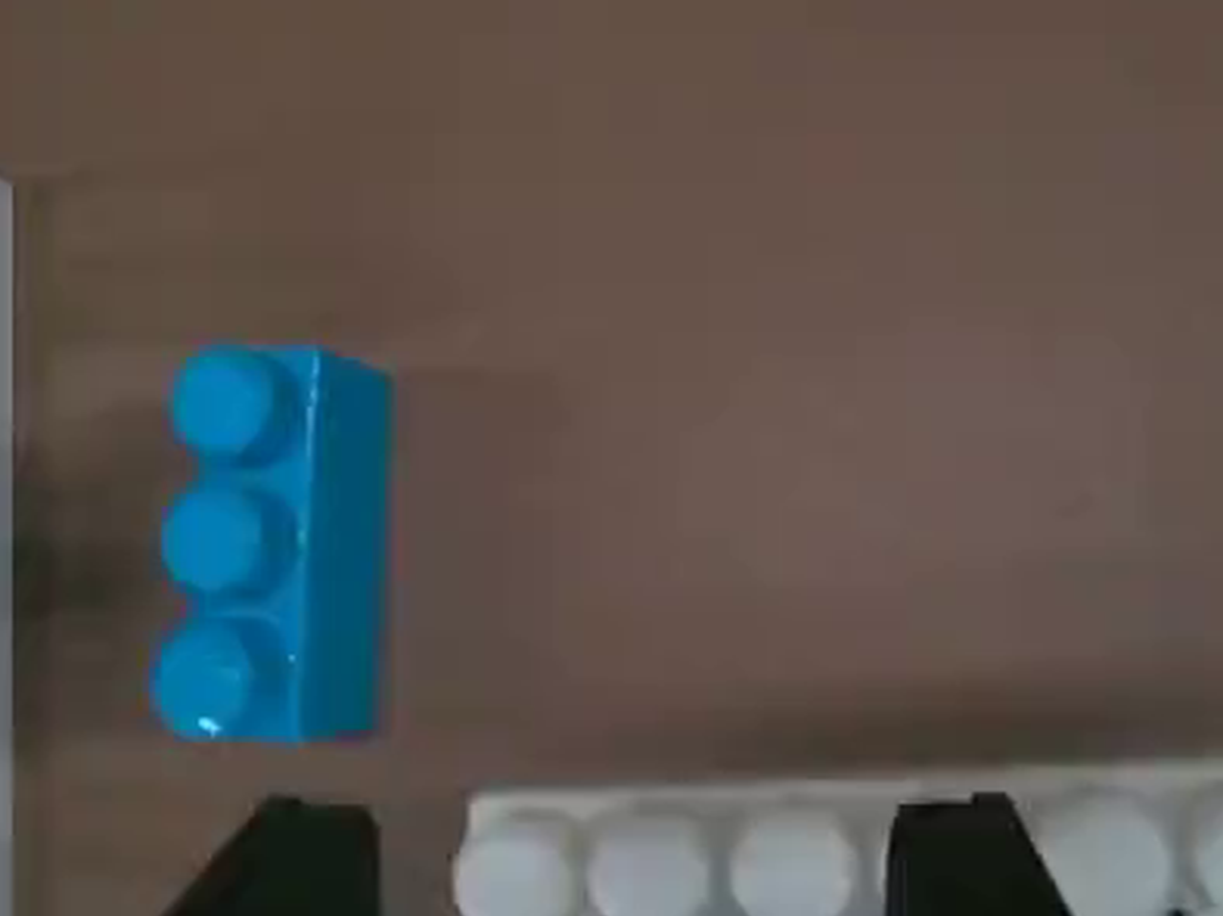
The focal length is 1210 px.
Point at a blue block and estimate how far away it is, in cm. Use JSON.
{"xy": [277, 538], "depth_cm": 27.7}
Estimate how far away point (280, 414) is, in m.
0.279
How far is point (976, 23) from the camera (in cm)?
30.6
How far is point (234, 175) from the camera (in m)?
0.343
